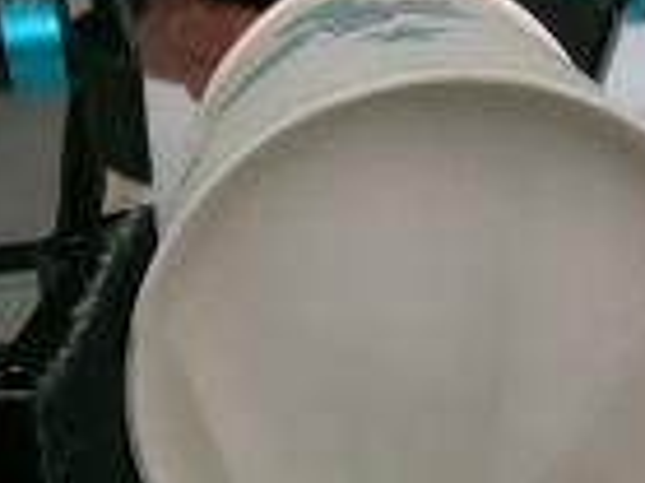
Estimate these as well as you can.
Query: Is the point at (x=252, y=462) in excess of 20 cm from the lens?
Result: No.
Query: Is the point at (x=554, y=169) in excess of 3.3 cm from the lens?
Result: Yes.
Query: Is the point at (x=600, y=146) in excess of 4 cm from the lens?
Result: Yes.
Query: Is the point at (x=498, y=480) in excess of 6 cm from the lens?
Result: Yes.
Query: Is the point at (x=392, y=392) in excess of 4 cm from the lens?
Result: Yes.
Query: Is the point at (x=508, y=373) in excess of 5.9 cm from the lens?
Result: Yes.
